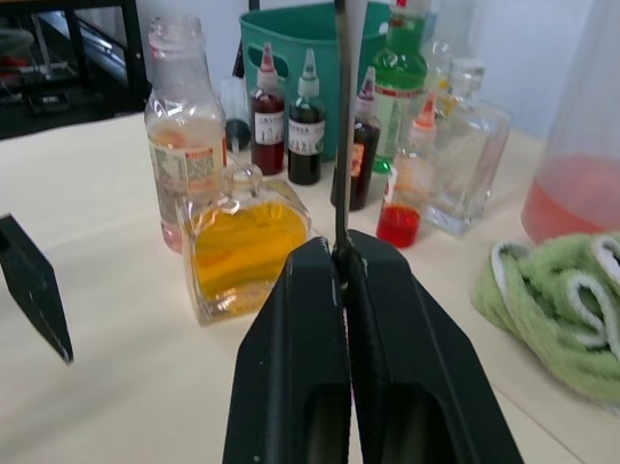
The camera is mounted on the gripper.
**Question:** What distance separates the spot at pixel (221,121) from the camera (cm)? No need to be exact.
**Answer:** 36 centimeters

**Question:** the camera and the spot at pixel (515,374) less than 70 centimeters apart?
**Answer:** yes

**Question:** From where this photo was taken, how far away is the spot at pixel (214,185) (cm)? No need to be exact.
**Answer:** 38 centimeters

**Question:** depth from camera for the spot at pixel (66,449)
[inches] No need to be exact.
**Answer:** 10 inches

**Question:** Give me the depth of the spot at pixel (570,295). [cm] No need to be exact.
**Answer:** 31 centimeters

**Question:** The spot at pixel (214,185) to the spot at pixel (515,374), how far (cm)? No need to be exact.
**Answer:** 27 centimeters

